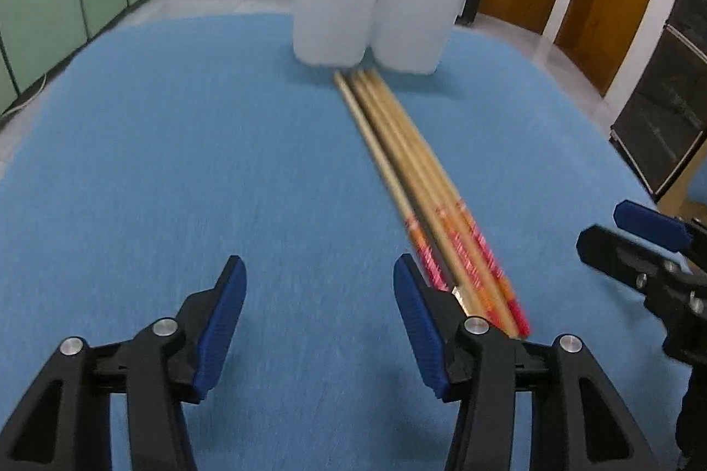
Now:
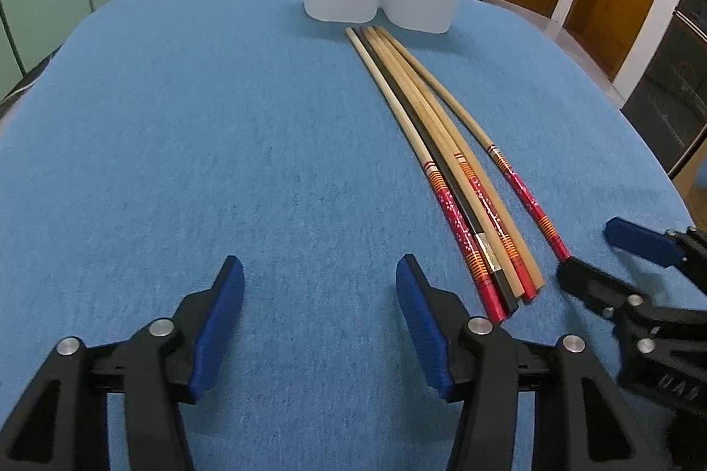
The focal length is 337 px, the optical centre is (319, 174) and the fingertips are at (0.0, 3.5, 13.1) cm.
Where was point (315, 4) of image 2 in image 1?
[304, 49]
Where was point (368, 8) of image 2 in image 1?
[356, 51]
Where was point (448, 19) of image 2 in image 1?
[435, 59]
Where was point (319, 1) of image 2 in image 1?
[308, 46]
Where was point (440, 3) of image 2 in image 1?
[428, 44]
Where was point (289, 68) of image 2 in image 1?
[278, 117]
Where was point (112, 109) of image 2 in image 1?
[108, 154]
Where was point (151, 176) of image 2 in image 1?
[148, 213]
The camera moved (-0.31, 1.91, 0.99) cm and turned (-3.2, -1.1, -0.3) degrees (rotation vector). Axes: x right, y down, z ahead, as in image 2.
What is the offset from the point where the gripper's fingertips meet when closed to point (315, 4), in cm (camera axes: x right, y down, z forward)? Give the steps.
In image 1: (304, 49)
Lens distortion: too large to triangulate
Depth by eye ~ 25.9 cm
Right of the camera ~ -0.3 cm
Down from the camera ~ -14.3 cm
Offset = (right, down, depth) - fingertips = (-0.3, -14.3, 25.9) - (0.0, 3.5, 13.1) = (-0.3, -17.8, 12.8) cm
Between the fingers? no
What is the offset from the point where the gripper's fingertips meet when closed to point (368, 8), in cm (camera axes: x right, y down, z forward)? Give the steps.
In image 1: (356, 51)
Lens distortion: too large to triangulate
Depth by eye ~ 26.3 cm
Right of the camera ~ 4.3 cm
Down from the camera ~ -14.3 cm
Offset = (right, down, depth) - fingertips = (4.3, -14.3, 26.3) - (0.0, 3.5, 13.1) = (4.3, -17.8, 13.2) cm
Between the fingers? no
